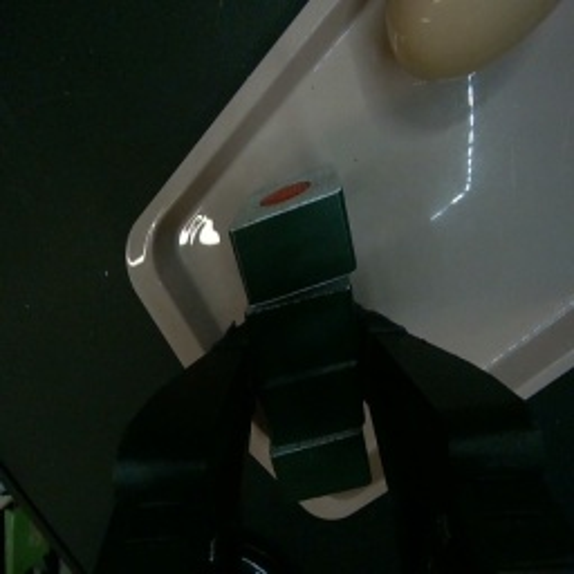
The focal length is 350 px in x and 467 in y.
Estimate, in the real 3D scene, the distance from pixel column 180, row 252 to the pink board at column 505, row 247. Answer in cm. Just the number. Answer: 14.1
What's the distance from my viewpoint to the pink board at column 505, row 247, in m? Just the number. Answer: 0.150
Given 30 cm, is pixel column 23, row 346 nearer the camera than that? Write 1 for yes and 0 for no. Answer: 1
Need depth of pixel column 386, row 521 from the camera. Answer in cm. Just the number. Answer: 19.6
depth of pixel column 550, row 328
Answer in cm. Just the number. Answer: 15.6
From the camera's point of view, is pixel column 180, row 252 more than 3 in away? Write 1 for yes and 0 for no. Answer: 1
